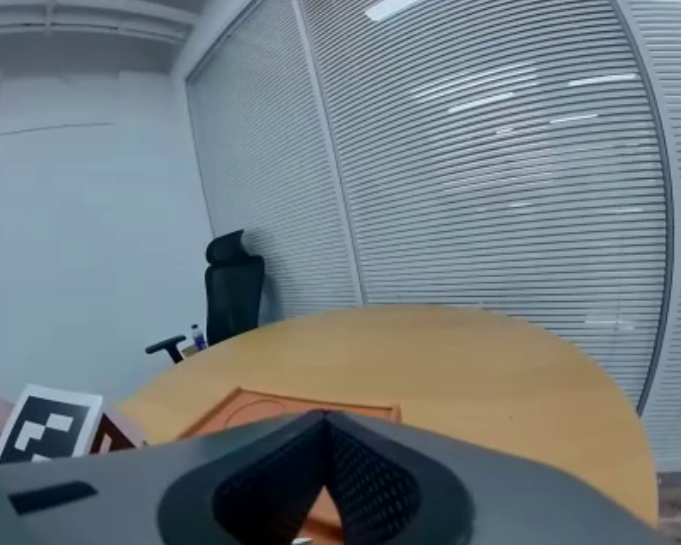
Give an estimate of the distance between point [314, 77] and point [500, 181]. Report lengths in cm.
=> 83.2
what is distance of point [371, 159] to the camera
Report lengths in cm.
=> 91.6
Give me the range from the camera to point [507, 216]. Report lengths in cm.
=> 70.8
